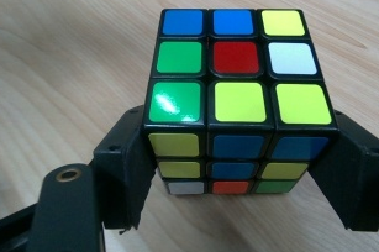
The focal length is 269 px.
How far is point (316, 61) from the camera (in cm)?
8.0
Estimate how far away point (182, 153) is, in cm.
7.9
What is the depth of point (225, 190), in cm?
11.5
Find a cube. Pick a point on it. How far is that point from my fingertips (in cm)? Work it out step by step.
Where the fingertips would meet: pixel (225, 127), depth ≈ 11.2 cm
Cube: pixel (239, 94), depth ≈ 7.3 cm
Forward = object depth - fingertip depth = 7.3 - 11.2 = -3.9 cm
Right of the fingertips ≈ 0.1 cm
Down from the fingertips ≈ -1.1 cm
Distance = sqrt(forward^2 + right^2 + down^2) = sqrt((-3.9)^2 + 0.1^2 + (-1.1)^2) = 4.1 cm
